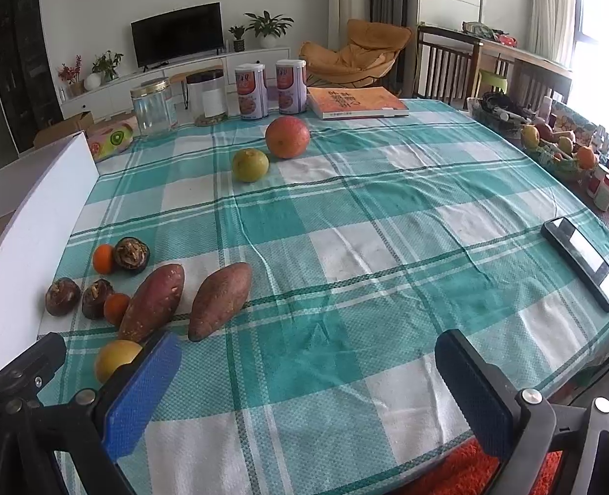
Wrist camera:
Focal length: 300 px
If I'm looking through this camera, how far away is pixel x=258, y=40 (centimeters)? Around 235.3 cm.
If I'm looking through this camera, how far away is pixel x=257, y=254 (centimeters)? Around 31.3 cm.
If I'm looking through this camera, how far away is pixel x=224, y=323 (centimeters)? Around 25.5 cm.
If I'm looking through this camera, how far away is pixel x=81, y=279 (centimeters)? Around 28.9 cm.
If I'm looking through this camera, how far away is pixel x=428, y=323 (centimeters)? Around 24.7 cm.
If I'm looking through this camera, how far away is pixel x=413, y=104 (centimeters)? Around 68.7 cm.
